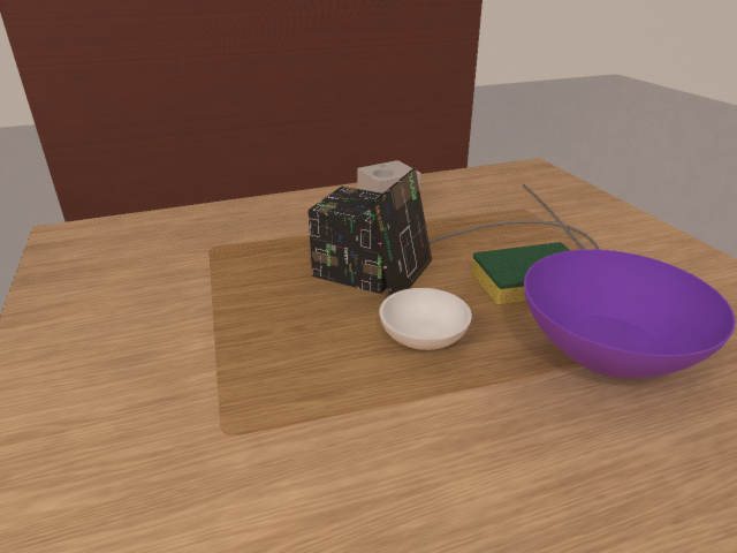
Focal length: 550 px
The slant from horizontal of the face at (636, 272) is 63°.
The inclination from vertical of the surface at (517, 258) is 90°.
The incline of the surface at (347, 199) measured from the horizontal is 0°.
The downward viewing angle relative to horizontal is 31°.
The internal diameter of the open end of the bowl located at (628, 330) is 0.153 m.
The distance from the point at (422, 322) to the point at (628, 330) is 0.181 m.
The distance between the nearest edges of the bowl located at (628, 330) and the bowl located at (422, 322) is 0.048 m.
